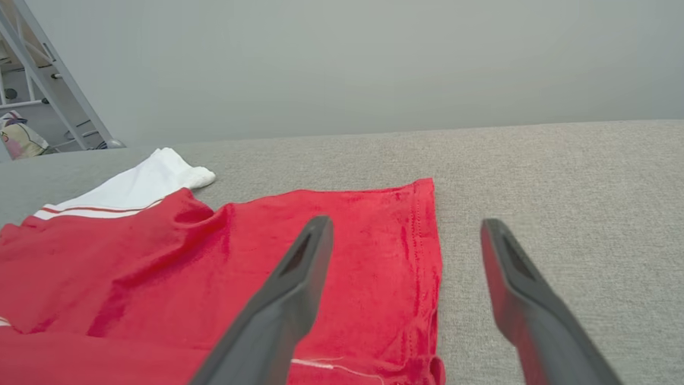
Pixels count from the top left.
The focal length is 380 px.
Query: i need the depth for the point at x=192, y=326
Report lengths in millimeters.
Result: about 246 mm
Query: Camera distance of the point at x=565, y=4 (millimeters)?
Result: about 458 mm
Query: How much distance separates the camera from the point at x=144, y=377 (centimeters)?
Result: about 21.8 cm
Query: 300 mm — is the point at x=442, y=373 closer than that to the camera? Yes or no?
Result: yes
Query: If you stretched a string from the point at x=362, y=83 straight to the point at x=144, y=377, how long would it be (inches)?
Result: about 20.0 in
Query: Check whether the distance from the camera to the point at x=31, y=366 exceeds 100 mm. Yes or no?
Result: yes
